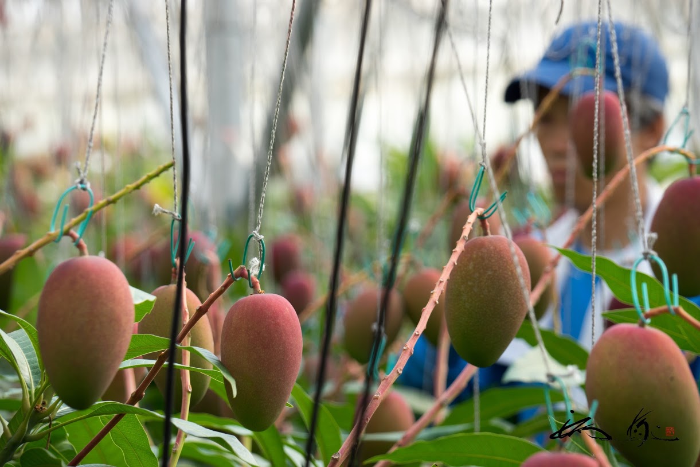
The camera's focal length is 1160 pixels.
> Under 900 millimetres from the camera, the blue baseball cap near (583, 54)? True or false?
False
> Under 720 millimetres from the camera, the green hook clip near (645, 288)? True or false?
False
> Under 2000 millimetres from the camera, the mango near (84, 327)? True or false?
True
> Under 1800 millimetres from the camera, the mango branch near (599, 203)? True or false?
True
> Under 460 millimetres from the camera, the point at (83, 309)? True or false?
False
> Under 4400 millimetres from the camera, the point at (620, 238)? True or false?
True
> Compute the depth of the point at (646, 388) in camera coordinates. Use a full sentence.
The estimated depth of the point at (646, 388) from the camera is 861 millimetres.
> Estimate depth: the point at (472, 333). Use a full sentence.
Judging by eye, the point at (472, 333) is 982 millimetres from the camera.
